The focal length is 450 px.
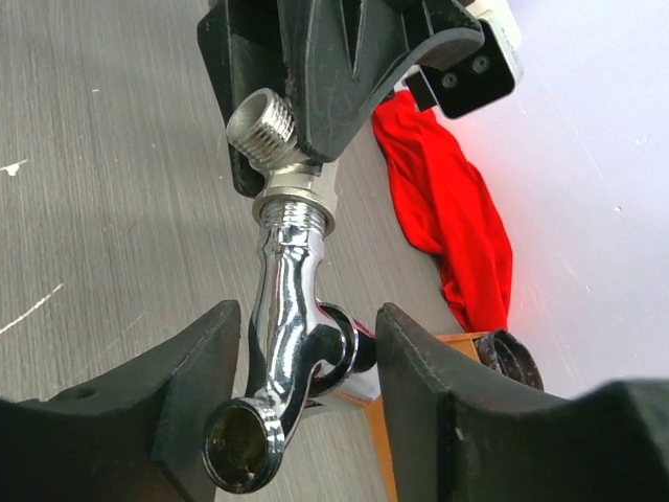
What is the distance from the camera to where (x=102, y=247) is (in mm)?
344

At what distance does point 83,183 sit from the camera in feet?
1.167

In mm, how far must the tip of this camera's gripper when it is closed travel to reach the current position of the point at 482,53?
166

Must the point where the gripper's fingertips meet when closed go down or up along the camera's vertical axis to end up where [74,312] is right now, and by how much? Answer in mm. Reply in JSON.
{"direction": "down", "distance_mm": 23}

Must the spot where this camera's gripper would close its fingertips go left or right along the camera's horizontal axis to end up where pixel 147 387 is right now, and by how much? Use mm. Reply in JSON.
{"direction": "left", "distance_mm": 22}

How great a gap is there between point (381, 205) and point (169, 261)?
0.356m

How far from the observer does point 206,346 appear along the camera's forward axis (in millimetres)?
101

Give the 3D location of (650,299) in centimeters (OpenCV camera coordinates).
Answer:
(39.0, 6.0, 57.2)

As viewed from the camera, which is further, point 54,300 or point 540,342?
point 540,342

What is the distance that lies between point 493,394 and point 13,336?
308 millimetres

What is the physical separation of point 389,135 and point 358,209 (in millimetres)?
179

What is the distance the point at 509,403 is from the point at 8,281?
0.327 metres

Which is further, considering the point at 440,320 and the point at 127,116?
the point at 440,320

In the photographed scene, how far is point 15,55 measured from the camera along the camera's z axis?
0.364 metres

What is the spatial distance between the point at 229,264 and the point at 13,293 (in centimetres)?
17.8

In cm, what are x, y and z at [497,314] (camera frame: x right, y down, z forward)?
(22.5, 8.8, 63.7)

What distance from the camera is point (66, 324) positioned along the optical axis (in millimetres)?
301

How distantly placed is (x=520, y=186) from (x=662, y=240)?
0.192m

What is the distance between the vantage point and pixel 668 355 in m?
0.557

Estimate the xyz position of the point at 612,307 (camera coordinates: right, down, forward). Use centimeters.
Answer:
(36.0, 7.4, 60.0)

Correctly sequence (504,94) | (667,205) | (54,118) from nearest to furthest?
1. (504,94)
2. (54,118)
3. (667,205)

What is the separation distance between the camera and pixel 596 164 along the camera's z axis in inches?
24.46

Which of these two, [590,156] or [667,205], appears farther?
[590,156]

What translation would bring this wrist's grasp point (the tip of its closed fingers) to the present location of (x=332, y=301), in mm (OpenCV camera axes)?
(8, 36, 350)

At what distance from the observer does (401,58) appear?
166 mm

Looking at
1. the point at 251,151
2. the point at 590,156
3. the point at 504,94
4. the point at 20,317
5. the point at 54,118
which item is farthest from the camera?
the point at 590,156

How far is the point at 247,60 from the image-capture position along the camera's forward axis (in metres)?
0.159
